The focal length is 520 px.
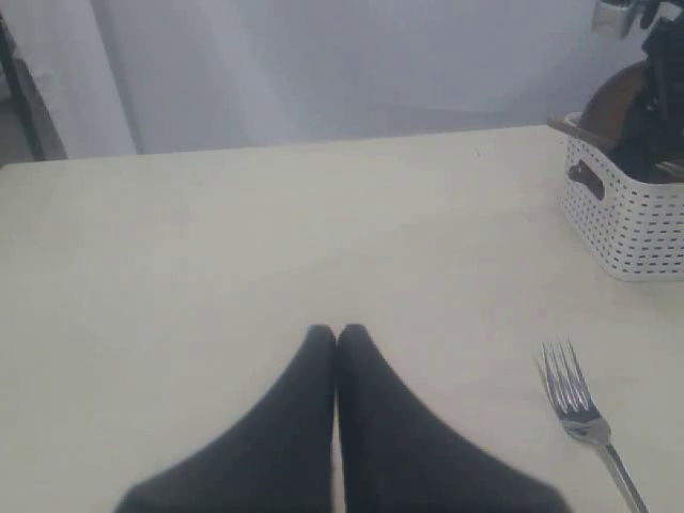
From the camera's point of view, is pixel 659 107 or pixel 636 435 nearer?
pixel 636 435

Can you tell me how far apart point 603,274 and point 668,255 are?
51 mm

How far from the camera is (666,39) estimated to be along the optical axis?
35.7 cm

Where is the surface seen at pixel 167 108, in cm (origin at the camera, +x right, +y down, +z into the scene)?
(-22.8, -16.4, 69.9)

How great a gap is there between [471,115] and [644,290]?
0.39 meters

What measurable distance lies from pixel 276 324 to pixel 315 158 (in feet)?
1.00

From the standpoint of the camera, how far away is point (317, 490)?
0.06 meters

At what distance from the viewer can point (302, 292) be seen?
451mm

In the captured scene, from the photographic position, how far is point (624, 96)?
43.3 cm

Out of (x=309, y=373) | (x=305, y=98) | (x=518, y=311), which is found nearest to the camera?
(x=309, y=373)

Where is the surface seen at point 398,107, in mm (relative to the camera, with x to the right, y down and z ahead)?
(81, -174, 732)

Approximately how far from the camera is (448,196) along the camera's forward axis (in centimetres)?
57.7

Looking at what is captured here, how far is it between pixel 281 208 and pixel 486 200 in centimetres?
22.1

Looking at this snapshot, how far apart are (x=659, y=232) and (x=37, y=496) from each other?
1.495ft

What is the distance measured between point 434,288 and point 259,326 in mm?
150

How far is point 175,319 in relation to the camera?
43.2 centimetres

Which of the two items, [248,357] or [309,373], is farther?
[248,357]

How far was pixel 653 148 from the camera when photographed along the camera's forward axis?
0.39 metres

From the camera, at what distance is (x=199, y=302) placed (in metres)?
0.45

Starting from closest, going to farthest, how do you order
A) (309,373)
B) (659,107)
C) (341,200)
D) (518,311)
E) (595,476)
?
(309,373) → (595,476) → (659,107) → (518,311) → (341,200)

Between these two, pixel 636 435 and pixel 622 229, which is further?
pixel 622 229

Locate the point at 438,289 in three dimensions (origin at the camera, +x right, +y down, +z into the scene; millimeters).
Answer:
(84, 48, 447)

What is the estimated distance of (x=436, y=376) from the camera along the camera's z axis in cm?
36.8
